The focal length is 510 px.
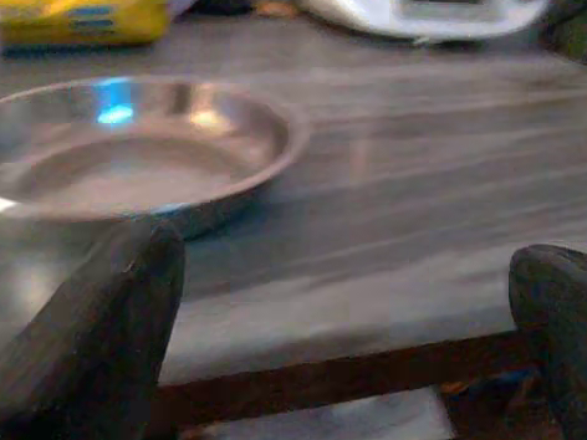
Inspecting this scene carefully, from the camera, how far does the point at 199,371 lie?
16.6cm

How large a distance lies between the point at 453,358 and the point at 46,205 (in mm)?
182

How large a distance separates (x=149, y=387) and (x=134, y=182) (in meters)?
0.178

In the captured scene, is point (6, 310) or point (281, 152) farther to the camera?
point (281, 152)

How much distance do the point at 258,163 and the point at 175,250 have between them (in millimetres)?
157

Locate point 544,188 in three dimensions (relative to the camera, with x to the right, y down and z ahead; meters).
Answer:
(0.137, -0.017, 0.268)

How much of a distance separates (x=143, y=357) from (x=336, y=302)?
111mm

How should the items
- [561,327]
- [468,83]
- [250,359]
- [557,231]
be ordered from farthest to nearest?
1. [468,83]
2. [557,231]
3. [250,359]
4. [561,327]

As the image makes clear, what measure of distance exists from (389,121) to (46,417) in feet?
1.038

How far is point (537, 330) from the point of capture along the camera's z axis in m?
0.089

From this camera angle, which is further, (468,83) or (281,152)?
(468,83)

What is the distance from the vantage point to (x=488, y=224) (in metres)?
0.233

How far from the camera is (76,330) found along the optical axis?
0.211 ft

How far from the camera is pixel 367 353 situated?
0.589 feet

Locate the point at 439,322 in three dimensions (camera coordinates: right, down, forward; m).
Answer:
(0.054, 0.038, 0.183)

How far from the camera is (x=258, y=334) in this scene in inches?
6.69

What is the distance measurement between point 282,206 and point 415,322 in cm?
8.6

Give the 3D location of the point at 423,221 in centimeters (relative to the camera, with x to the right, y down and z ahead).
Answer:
(6.1, 0.1, 23.3)

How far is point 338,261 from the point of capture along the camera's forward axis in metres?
0.203

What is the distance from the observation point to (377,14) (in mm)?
516

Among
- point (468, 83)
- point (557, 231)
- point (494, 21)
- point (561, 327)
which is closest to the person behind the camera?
point (561, 327)

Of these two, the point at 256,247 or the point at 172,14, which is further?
the point at 172,14

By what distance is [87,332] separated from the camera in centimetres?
6.4
